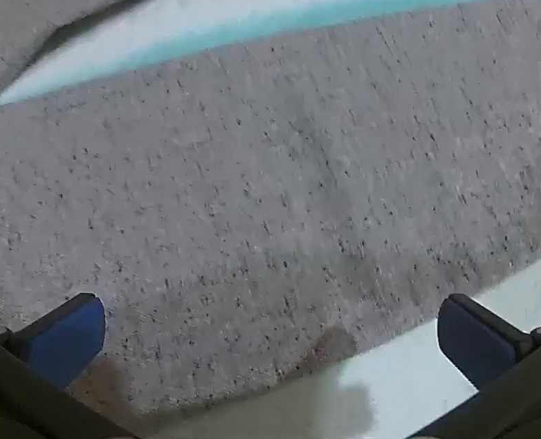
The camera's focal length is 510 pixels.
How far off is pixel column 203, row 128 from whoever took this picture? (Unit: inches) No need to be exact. 8in, roughly.
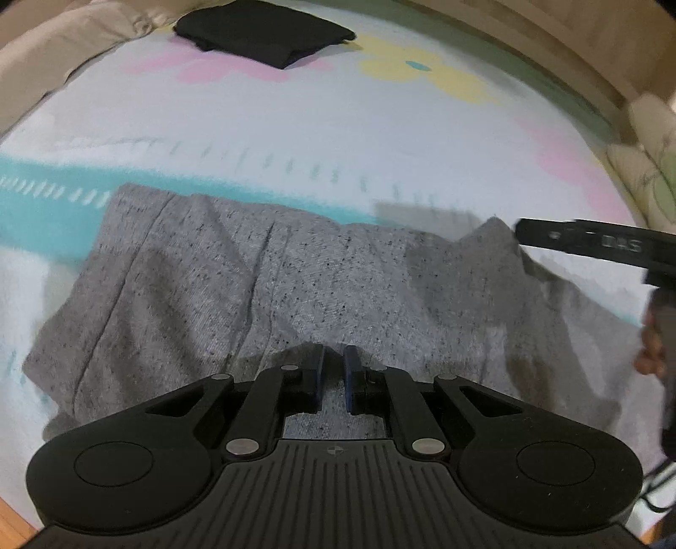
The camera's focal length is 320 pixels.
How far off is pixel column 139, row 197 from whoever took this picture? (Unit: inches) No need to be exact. 7in, roughly.
